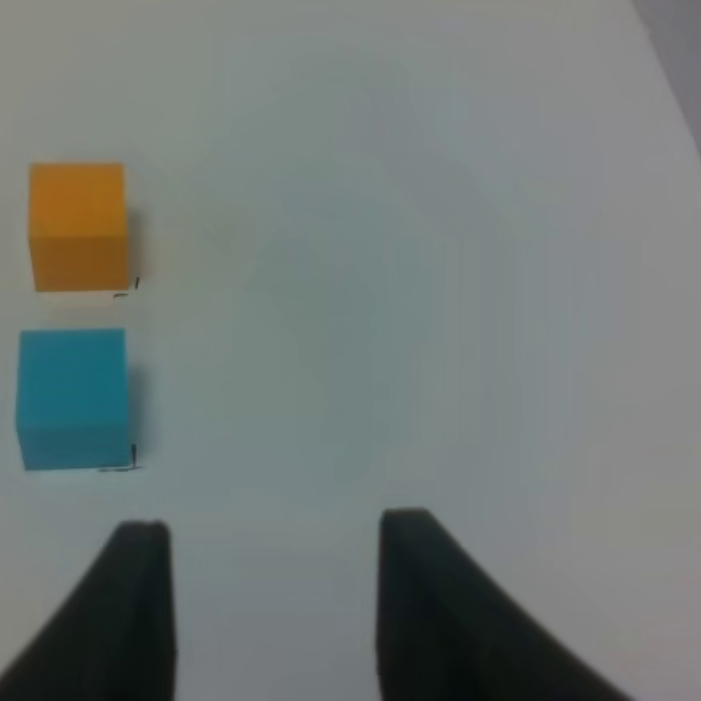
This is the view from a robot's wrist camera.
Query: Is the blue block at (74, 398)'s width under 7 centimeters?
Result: Yes.
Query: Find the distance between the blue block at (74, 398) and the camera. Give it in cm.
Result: 35
